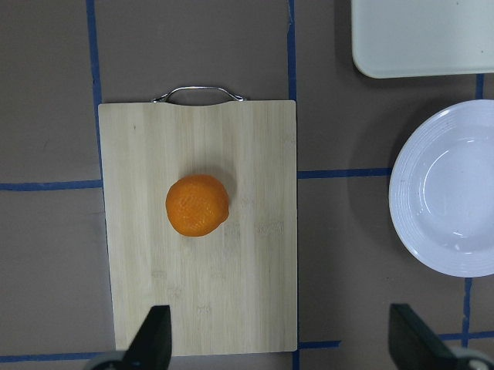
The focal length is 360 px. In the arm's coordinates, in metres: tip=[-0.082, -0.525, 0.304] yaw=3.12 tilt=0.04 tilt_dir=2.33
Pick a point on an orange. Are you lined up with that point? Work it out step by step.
Orange: at (196, 203)
Spot straight below the gripper: (252, 199)
Offset right in the image ≈ -0.064 m
Offset up in the image ≈ 0.008 m
Image right, in the arm's axes = (cos(yaw), sin(yaw)) = (cos(3.12), sin(3.12)) = (-1.000, 0.022)
Image up, in the arm's axes = (-sin(yaw), cos(yaw)) = (-0.022, -1.000)
Move = offset right * image right + offset up * image up = -0.064 * (-1.000, 0.022) + 0.008 * (-0.022, -1.000) = (0.064, -0.009) m
Goal = tip + move = (-0.082, -0.525) + (0.064, -0.009) = (-0.018, -0.534) m
Distance to move = sqrt(0.064^2 + (-0.009)^2) = 0.065 m
Lined up (within 0.02 m)? 0.065 >= 0.02, so no
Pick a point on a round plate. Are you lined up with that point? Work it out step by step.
Round plate: at (441, 185)
Spot straight below the gripper: (252, 199)
Offset right in the image ≈ 0.248 m
Offset up in the image ≈ 0.015 m
Image right, in the arm's axes = (cos(yaw), sin(yaw)) = (cos(3.12), sin(3.12)) = (-1.000, 0.022)
Image up, in the arm's axes = (-sin(yaw), cos(yaw)) = (-0.022, -1.000)
Move = offset right * image right + offset up * image up = 0.248 * (-1.000, 0.022) + 0.015 * (-0.022, -1.000) = (-0.248, -0.010) m
Goal = tip + move = (-0.082, -0.525) + (-0.248, -0.010) = (-0.330, -0.535) m
Distance to move = sqrt((-0.248)^2 + (-0.010)^2) = 0.248 m
Lined up (within 0.02 m)? 0.248 >= 0.02, so no
